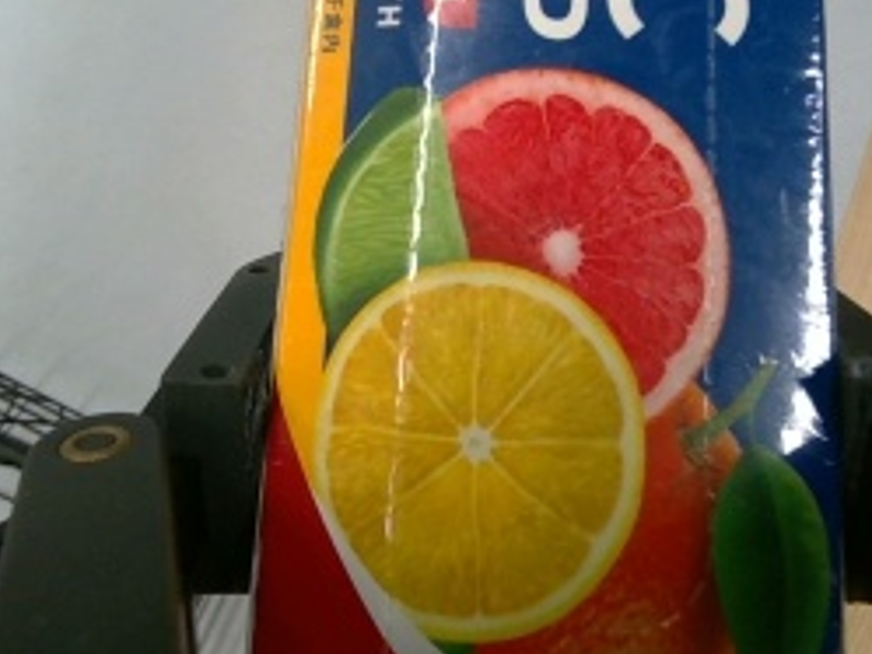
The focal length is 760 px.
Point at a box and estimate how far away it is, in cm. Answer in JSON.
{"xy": [551, 512], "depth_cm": 7.0}
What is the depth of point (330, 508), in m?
0.072
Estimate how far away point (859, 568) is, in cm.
7.6
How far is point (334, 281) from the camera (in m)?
0.075
